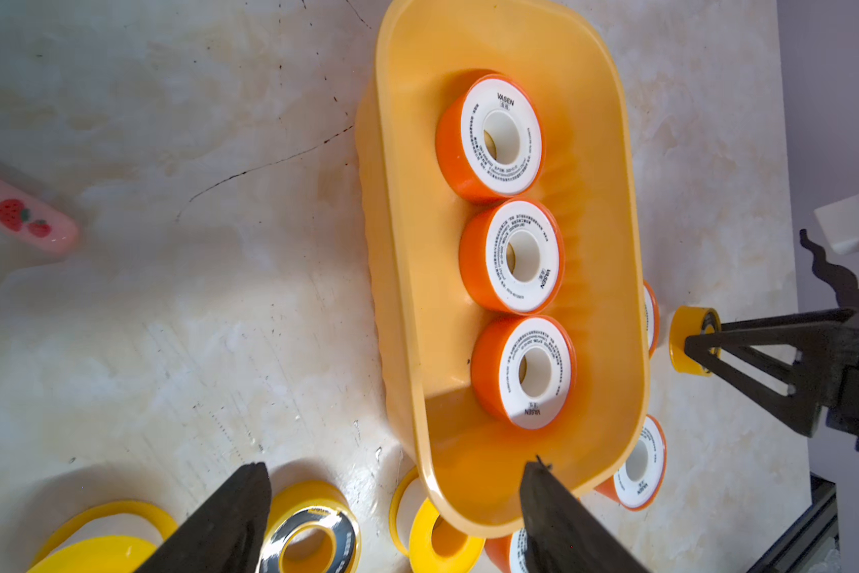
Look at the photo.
Comparing the orange-white tape roll seen at [523, 360] with the shallow orange-yellow plastic storage box seen at [442, 41], the object closer to the gripper's fingertips is the orange-white tape roll.
Relative to the gripper, the yellow roll seen at [442, 552] is on the right.
The answer for where the shallow orange-yellow plastic storage box seen at [442, 41] is vertically in the image relative to the yellow roll seen at [442, 552] is up.
